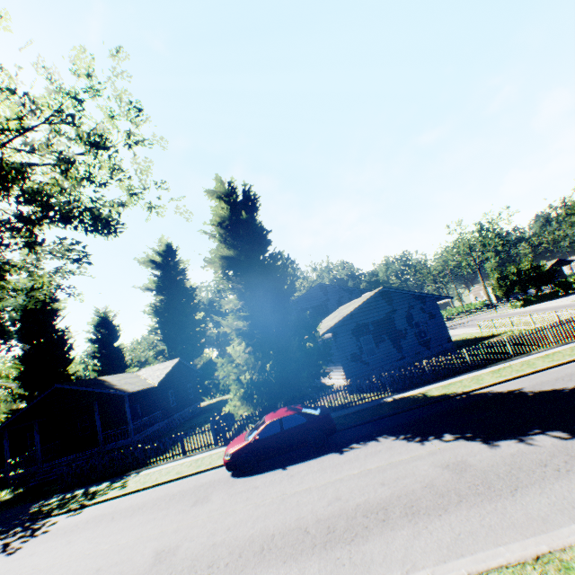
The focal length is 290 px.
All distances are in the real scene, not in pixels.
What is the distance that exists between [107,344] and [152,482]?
33794 mm

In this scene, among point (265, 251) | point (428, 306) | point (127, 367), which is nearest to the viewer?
point (265, 251)

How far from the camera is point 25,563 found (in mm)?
9312

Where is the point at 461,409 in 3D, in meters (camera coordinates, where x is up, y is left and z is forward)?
(-4.86, -6.94, 11.48)

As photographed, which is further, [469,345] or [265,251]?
[469,345]

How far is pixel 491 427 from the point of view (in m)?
9.20

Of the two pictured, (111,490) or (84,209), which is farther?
(111,490)

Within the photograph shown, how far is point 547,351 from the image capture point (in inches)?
619

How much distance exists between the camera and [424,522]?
597cm

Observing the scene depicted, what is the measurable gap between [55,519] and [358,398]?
16.0 metres

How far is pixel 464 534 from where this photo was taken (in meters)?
5.39

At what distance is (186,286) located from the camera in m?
42.0

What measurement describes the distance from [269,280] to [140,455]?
12.6 m

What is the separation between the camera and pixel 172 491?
11805 mm

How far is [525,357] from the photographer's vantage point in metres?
16.0

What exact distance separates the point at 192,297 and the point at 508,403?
39257 millimetres

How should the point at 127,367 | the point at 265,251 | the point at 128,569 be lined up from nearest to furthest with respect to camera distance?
1. the point at 128,569
2. the point at 265,251
3. the point at 127,367

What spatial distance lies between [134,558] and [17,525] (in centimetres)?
1060

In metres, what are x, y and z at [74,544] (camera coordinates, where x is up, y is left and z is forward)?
(-8.62, 7.15, 9.63)

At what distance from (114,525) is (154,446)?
266 inches

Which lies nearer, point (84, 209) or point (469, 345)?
point (84, 209)

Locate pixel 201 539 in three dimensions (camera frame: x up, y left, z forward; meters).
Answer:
(-6.78, 2.31, 7.73)

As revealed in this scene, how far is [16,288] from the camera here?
275 inches
